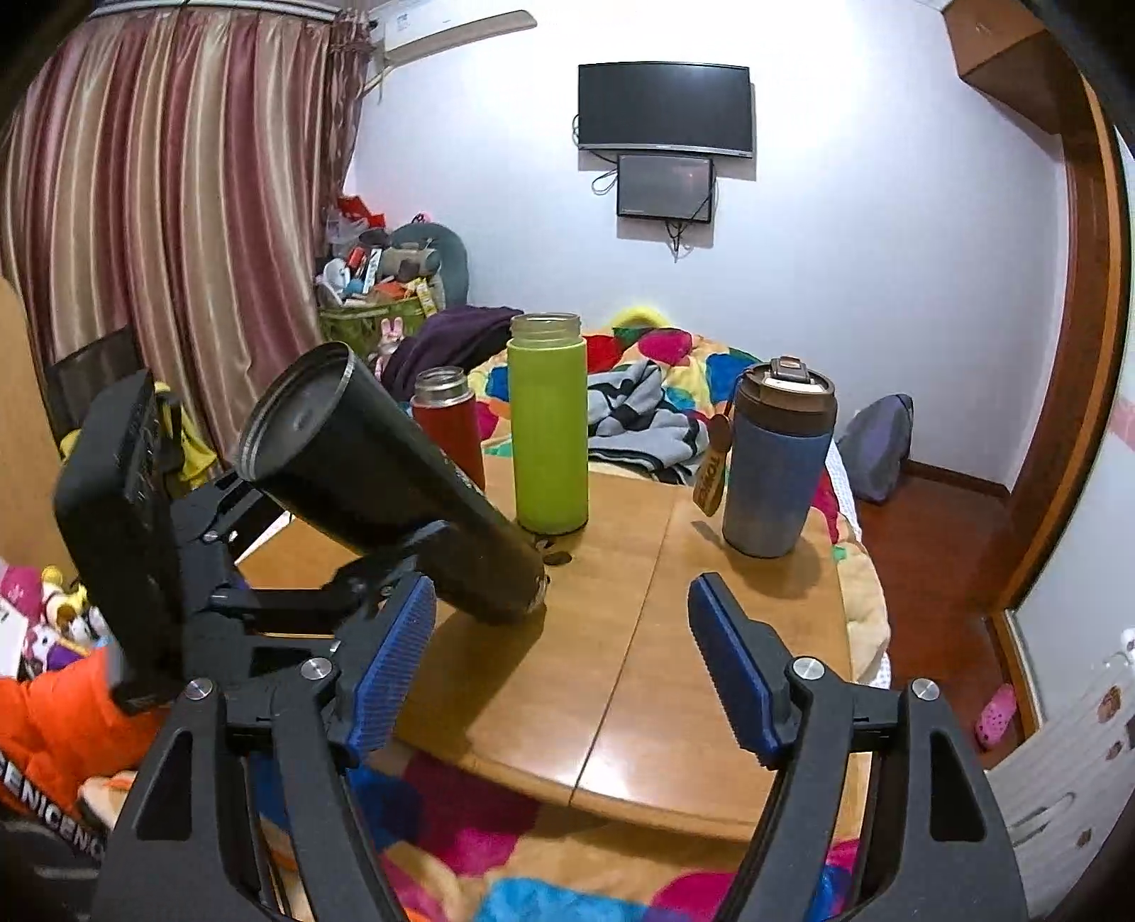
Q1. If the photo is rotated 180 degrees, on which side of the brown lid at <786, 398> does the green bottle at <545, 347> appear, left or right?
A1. right

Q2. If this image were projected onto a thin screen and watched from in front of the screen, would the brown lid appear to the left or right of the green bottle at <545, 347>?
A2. right

